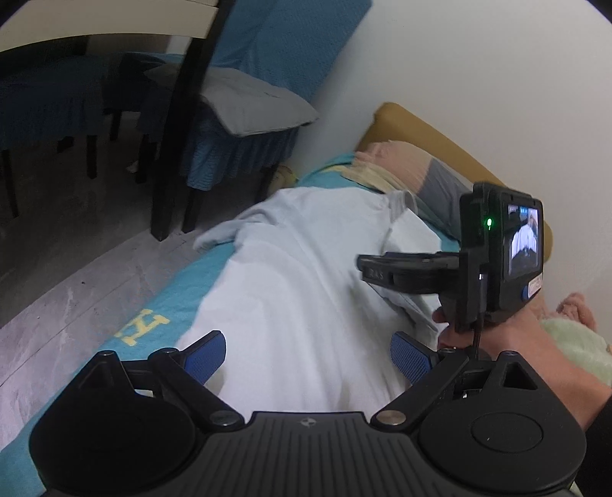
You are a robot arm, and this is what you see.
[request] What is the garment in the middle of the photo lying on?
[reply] It is lying on a bed with a teal sheet.
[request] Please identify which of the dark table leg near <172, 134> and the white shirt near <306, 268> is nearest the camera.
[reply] The white shirt, I think.
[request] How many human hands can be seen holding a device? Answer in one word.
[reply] One
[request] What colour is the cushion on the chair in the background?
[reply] Grey
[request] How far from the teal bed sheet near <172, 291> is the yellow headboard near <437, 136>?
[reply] 94 centimeters or so.
